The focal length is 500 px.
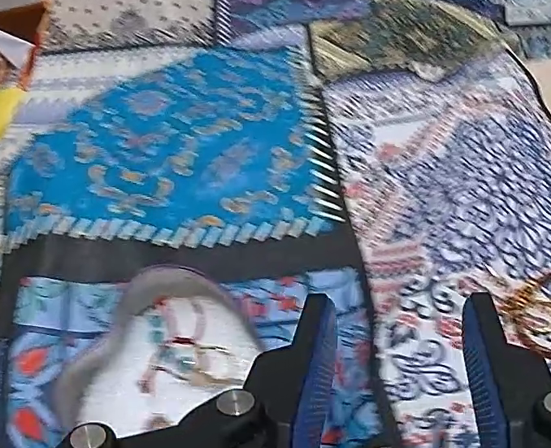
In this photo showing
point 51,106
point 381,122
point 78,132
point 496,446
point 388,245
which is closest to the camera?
point 496,446

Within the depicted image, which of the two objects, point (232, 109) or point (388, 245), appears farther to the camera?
point (232, 109)

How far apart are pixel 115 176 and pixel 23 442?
170 mm

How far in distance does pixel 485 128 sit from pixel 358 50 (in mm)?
218

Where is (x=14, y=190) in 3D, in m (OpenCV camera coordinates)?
(-0.175, -0.018, 0.298)

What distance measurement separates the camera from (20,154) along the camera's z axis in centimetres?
31.7

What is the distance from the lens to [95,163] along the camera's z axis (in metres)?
0.309

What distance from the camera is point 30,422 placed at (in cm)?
21.3

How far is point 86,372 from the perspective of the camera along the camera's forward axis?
0.208m

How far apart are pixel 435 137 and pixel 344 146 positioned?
2.47 inches

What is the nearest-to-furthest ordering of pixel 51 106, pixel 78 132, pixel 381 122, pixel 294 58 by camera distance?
pixel 78 132 → pixel 381 122 → pixel 294 58 → pixel 51 106

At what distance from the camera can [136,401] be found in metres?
0.199

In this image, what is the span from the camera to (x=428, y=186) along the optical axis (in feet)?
0.923

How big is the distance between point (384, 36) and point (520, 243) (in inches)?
12.56

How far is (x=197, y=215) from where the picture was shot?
30.3 cm

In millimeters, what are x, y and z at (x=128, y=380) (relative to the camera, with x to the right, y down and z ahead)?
(-67, 68, 207)

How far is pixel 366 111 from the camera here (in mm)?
359

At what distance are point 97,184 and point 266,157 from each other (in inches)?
4.40

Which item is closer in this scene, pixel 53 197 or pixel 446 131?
pixel 53 197

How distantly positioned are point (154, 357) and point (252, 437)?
147mm

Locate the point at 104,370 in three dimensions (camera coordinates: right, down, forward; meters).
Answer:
(-0.080, 0.066, 0.212)

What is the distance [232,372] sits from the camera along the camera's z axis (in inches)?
8.21

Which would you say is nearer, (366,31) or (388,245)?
(388,245)
